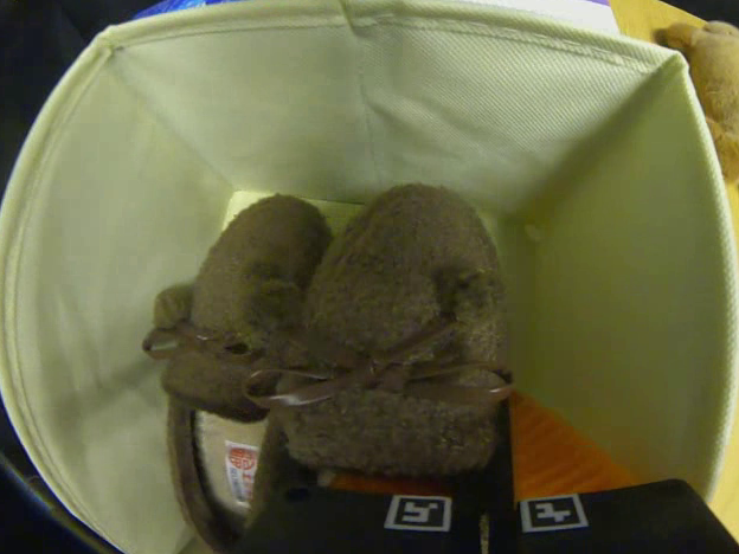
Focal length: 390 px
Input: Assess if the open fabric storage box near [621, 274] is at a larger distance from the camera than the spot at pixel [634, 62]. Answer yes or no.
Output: Yes
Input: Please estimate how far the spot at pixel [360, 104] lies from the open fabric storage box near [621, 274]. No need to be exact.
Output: Just about 11 cm.
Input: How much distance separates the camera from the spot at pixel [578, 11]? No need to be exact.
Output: Roughly 15 cm from the viewpoint.
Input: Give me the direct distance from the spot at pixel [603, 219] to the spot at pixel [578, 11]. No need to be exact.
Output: Best guess: 17 cm.
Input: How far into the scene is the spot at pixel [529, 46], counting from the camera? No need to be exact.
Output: Estimated at 8 cm.
